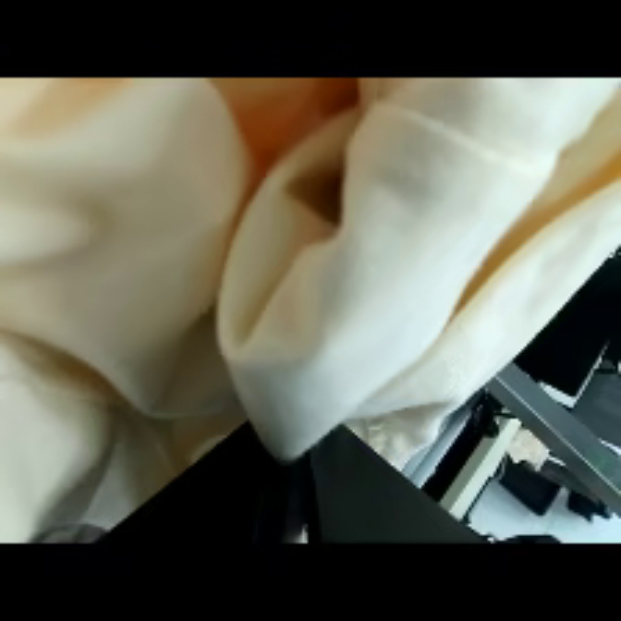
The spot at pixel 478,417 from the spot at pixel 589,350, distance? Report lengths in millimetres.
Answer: 123mm
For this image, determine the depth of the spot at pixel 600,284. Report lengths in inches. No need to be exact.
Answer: 24in
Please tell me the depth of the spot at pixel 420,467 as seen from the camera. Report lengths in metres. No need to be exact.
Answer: 0.59m
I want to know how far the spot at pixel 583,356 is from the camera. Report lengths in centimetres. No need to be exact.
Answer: 62cm
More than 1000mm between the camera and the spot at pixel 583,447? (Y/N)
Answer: N
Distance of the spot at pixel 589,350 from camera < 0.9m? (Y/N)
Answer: Y
